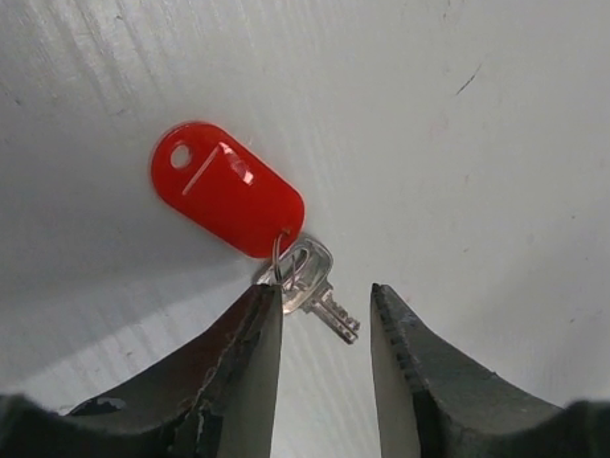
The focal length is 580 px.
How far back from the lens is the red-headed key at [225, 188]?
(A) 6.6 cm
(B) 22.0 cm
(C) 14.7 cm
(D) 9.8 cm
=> C
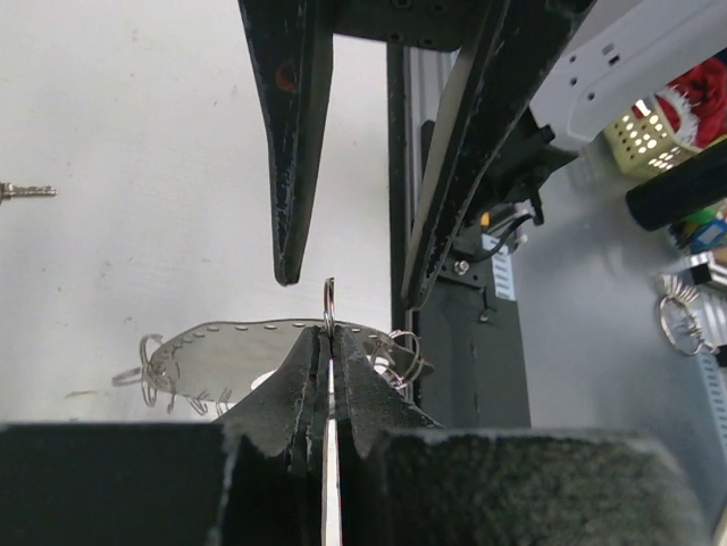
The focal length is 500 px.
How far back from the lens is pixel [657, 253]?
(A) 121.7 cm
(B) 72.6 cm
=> B
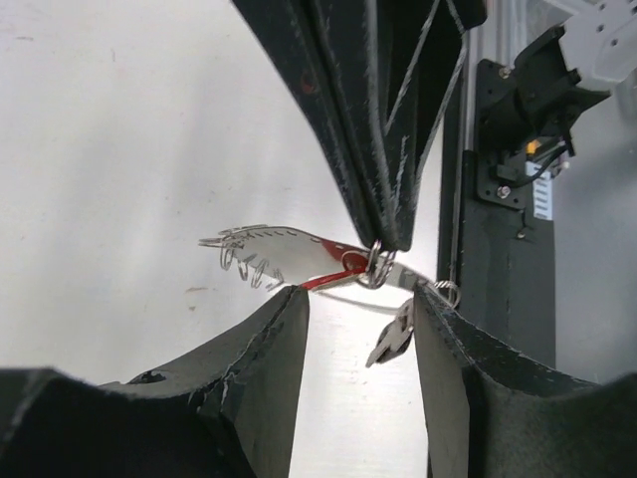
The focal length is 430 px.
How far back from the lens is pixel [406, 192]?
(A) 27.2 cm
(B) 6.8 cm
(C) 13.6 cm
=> C
